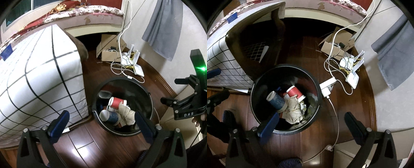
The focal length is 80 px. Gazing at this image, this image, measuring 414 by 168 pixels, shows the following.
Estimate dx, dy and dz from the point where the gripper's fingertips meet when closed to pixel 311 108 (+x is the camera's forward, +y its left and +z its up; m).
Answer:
(0.215, 0.001, -0.047)

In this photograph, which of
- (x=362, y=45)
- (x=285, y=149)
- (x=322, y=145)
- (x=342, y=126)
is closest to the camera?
(x=285, y=149)

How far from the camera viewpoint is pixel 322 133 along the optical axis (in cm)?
43.0

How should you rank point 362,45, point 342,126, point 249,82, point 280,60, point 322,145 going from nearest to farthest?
1. point 249,82
2. point 322,145
3. point 342,126
4. point 280,60
5. point 362,45

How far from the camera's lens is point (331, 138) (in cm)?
42.4

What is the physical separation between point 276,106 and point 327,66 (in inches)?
19.44

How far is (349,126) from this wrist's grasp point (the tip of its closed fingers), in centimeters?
6.5

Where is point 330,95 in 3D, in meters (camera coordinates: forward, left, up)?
(0.530, -0.130, -0.040)

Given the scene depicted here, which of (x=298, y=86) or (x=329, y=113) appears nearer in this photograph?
(x=298, y=86)

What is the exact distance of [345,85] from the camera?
583mm

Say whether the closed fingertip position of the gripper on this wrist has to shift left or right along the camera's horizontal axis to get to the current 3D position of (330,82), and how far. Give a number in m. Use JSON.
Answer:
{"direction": "right", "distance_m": 0.121}

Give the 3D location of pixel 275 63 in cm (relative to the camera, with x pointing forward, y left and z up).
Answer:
(45.6, 22.9, 16.8)

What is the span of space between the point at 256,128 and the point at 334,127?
48.7 cm

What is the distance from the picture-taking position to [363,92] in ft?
1.936

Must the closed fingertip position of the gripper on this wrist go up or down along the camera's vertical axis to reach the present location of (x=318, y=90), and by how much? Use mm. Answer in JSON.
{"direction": "up", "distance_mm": 31}

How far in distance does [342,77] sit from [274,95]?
51.2 centimetres

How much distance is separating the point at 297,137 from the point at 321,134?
0.141m

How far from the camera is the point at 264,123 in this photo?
7.1cm

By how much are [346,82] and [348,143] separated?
0.462 metres

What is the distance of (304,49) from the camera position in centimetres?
66.0

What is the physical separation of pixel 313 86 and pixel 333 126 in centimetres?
32.5

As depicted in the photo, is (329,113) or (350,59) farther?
(350,59)

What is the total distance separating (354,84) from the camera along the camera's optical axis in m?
0.572

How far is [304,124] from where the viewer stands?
0.687ft

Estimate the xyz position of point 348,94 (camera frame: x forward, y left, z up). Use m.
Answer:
(0.555, -0.282, -0.042)

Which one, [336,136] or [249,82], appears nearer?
[249,82]

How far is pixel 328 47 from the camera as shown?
1.975 feet
